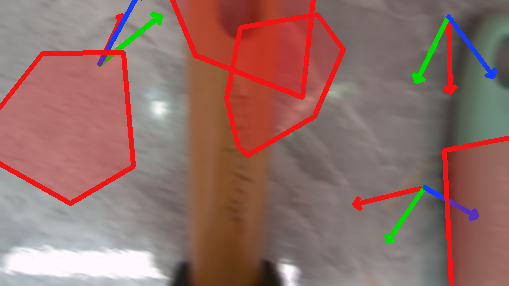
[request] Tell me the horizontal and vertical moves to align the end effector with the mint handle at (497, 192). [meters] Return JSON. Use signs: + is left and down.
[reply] {"left_m": -0.072, "down_m": -0.032}
